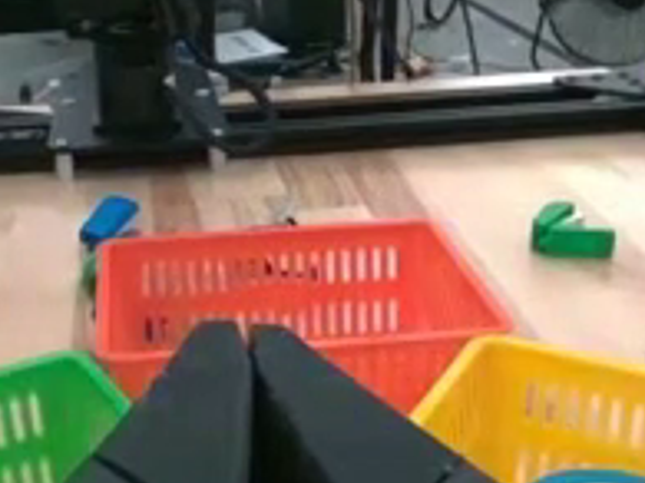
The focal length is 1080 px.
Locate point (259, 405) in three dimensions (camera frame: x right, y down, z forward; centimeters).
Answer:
(-0.5, 1.3, 8.9)

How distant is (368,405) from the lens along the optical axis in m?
0.085

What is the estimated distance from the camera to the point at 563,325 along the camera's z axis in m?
0.530

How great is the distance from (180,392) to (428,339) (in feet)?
1.041

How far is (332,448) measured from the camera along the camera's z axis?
0.257 ft

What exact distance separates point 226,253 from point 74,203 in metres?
0.230

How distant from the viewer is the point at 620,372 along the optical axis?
37.5cm

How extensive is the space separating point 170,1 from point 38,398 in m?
0.408

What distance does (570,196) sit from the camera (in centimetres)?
68.0

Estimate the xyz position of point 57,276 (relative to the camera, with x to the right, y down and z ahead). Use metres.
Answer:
(-0.146, 0.019, 0.579)

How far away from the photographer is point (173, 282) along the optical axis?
485 mm

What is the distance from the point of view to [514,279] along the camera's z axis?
57.6 centimetres

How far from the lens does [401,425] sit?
0.083 m

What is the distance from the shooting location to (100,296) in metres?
0.425

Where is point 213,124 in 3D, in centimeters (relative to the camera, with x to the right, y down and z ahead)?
(-7.7, -8.2, 74.4)
